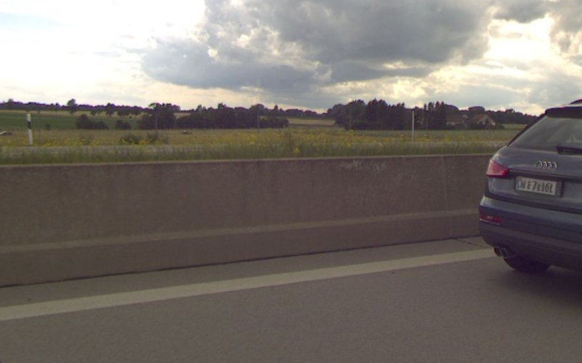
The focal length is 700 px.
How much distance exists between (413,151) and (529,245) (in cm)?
87

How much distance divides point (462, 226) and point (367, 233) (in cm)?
57

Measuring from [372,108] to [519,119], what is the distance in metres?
1.19

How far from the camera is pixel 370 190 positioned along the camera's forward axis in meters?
3.73

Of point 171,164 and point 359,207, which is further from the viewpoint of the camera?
point 171,164

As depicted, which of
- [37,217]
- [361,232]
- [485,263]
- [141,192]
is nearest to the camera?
[361,232]

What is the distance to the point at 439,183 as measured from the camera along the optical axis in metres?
3.71

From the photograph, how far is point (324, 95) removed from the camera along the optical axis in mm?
4323

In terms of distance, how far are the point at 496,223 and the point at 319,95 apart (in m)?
1.28

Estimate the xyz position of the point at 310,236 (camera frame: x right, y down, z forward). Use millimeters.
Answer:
(106, 288, 3935)

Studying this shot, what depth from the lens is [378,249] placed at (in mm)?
3563

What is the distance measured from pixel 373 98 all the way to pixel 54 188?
298 centimetres

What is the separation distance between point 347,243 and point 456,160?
81 cm

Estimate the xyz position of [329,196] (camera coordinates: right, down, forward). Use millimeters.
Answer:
(211, 73, 3758)

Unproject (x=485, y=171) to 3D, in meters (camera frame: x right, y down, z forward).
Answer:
(1.09, -0.06, 3.95)

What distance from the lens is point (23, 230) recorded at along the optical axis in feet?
18.6

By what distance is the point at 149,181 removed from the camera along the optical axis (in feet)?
20.5

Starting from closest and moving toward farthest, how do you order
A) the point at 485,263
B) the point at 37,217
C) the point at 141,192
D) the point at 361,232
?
the point at 361,232 → the point at 485,263 → the point at 37,217 → the point at 141,192

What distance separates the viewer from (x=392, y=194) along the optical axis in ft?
12.0

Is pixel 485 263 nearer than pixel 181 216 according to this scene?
Yes

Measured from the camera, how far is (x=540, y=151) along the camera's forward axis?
4.77 meters

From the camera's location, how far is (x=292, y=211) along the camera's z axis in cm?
394

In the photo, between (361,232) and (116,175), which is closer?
(361,232)
